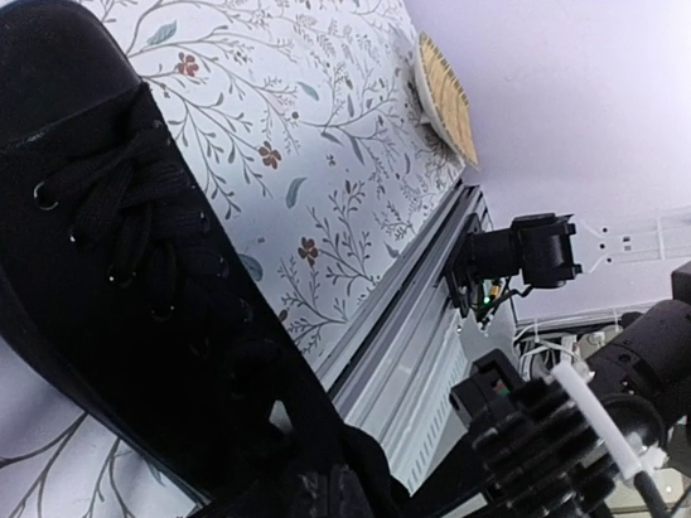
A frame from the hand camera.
- Give me the range from the camera to the surface at 541,259. I need it in meters. Answer in a sentence.
- The depth is 0.466 m.
- Camera distance of the surface at 409,397 in meters? Tell me briefly.
- Estimated at 0.346 m.
- Tell me the distance from the viewpoint to the surface at 158,267. I need it in meters. Tell me briefly.
- Roughly 0.121 m from the viewpoint.
- How much depth separates the surface at 193,88 from the surface at 416,470 in meters? Tell me briefly.
- Close to 0.130 m.
- Depth reading at the surface at 623,458 in meters? Answer in a sentence.
- The surface at 623,458 sits about 0.068 m away.
- Straight-line distance, the surface at 158,267 to the surface at 193,88 in meters? Tell me briefly.
- About 0.127 m.
